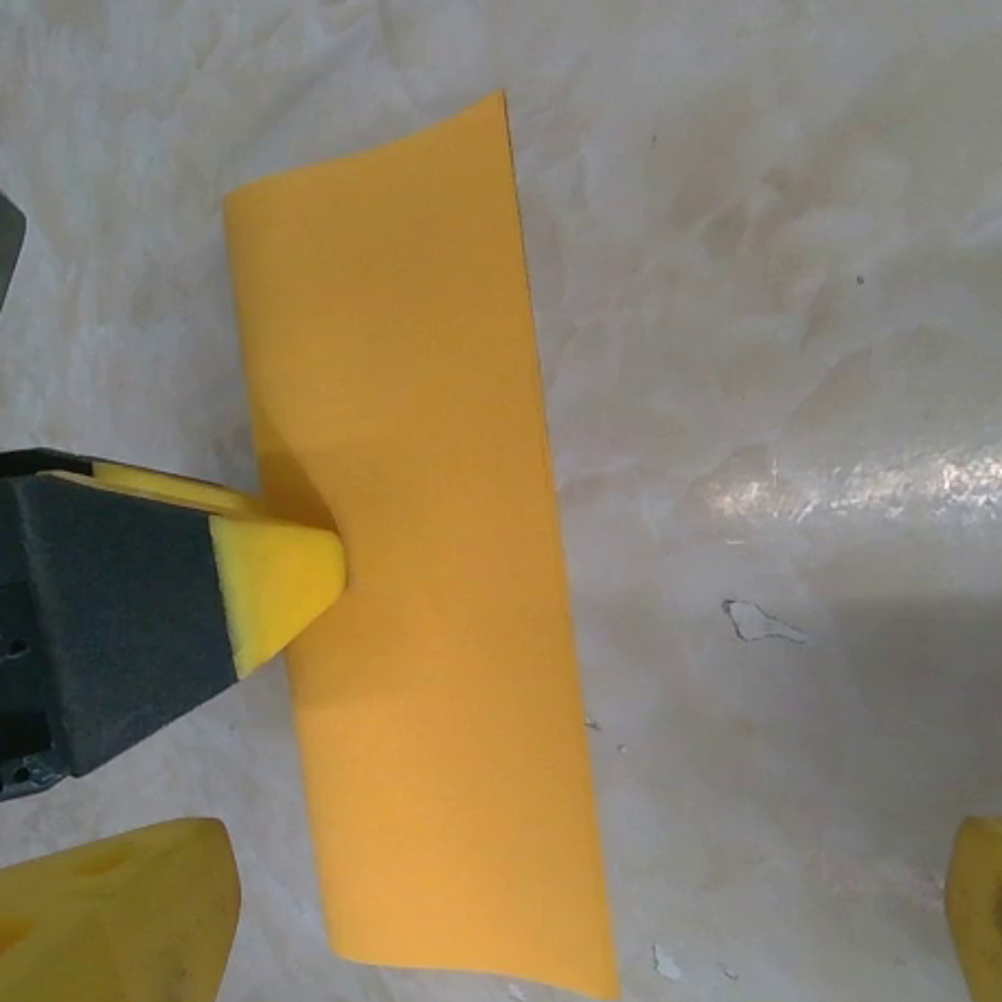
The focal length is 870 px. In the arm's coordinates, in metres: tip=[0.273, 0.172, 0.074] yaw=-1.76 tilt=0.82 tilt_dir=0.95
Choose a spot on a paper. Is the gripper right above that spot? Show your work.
Paper: pixel (380, 283)
Where the gripper would land: (870, 713)
Gap right in the image ≈ -0.119 m
Gap up in the image ≈ 0.078 m
Image right, in the arm's axes = (cos(yaw), sin(yaw)) = (cos(-1.76), sin(-1.76)) = (-0.188, -0.982)
Image up, in the arm's axes = (-sin(yaw), cos(yaw)) = (0.982, -0.188)
Move = gap right × image right + gap up × image up = -0.119 × (-0.188, -0.982) + 0.078 × (0.982, -0.188) = (0.099, 0.102) m
Goal = tip + move = (0.273, 0.172) + (0.099, 0.102) = (0.372, 0.274) m
Length of the move = √(0.099² + 0.102²) = 0.142 m
Lined up (within 0.02 m)? 0.142 ≥ 0.02, so no
